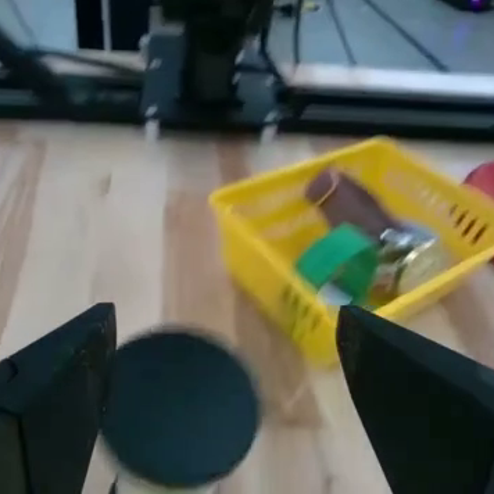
finger alignment to the black disc at (179, 426) (m; positive means right and up)	-0.012, -0.028
the basket at (272, 224) sideways correction (m; count right as positive)	0.046
forward gap from the gripper tips along the tool axis to the basket at (272, 224) (m)	0.186
